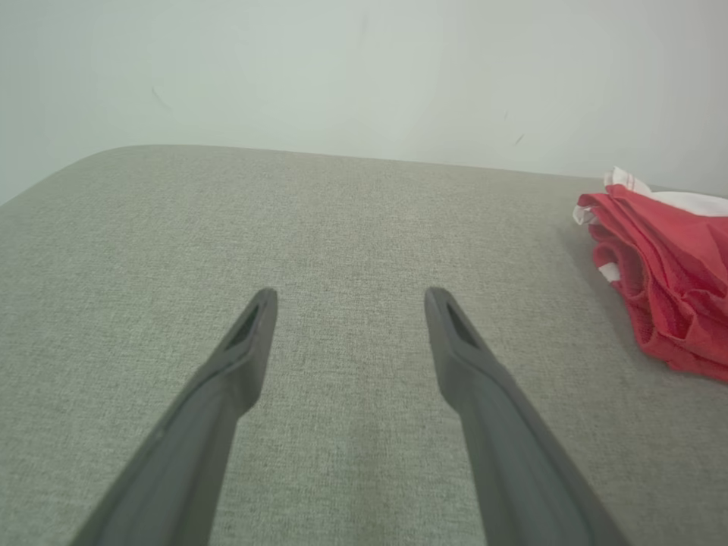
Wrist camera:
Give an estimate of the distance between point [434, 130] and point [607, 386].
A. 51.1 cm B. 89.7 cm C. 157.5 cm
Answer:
A. 51.1 cm
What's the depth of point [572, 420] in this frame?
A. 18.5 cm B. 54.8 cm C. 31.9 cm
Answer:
A. 18.5 cm
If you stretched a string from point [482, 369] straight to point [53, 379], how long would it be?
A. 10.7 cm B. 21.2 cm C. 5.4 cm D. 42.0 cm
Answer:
B. 21.2 cm
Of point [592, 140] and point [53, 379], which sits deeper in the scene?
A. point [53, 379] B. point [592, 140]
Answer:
B. point [592, 140]
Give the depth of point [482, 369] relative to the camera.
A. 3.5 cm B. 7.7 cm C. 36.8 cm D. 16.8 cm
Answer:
B. 7.7 cm
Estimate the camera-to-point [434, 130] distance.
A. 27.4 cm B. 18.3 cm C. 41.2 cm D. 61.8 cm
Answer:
D. 61.8 cm
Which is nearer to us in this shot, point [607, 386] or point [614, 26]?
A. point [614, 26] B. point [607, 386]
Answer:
B. point [607, 386]
